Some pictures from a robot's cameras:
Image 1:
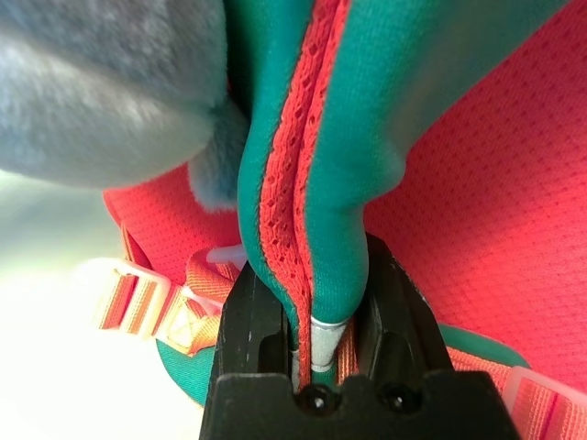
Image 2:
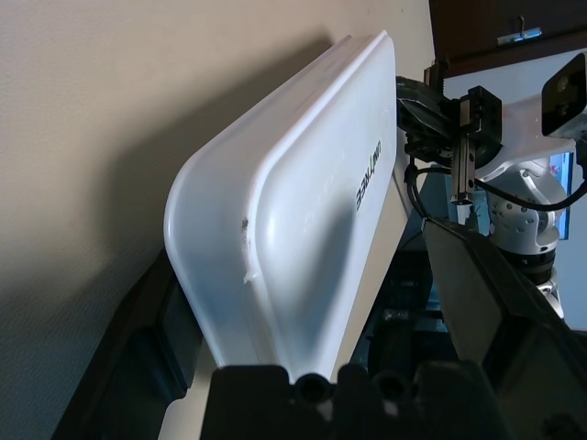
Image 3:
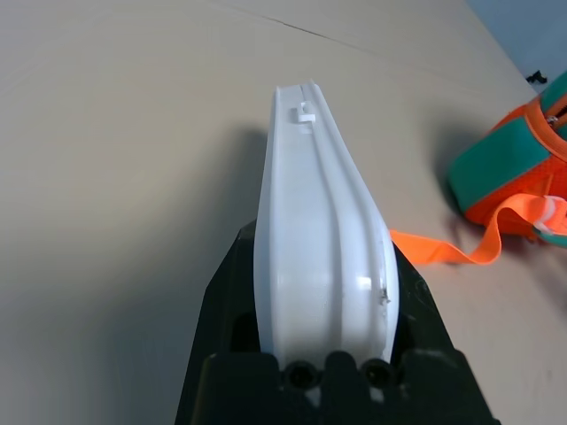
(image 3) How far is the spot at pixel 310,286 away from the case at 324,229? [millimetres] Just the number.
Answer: 15
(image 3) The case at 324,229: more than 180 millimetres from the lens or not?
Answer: no
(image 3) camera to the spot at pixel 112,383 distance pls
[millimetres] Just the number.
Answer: 152
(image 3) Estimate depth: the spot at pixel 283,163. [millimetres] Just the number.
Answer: 104
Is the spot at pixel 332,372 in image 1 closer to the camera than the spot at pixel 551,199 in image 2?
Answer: yes
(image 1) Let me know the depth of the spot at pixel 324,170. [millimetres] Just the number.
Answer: 63
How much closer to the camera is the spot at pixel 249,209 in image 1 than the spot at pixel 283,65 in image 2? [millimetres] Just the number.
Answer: 103
